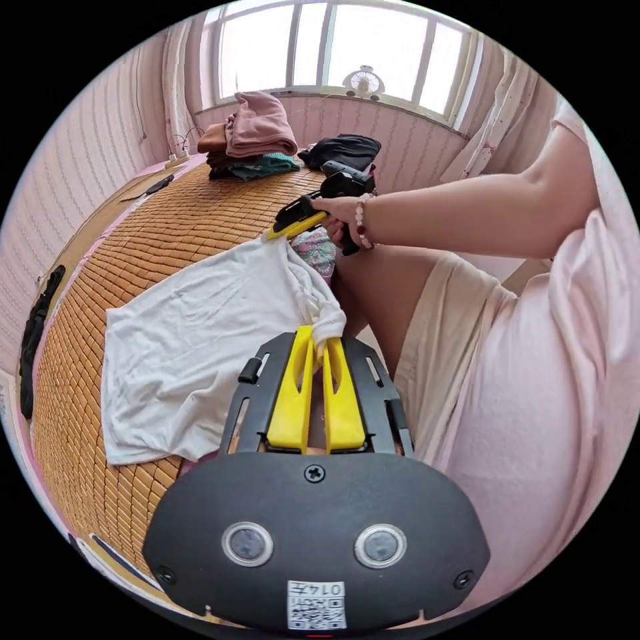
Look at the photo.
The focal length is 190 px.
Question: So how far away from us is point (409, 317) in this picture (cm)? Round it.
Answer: roughly 22 centimetres

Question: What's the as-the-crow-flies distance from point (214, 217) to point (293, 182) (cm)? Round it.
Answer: roughly 28 centimetres

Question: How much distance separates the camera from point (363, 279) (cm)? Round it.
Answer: roughly 30 centimetres

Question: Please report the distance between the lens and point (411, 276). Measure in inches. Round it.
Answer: roughly 9 inches

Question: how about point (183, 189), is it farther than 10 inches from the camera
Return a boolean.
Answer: true

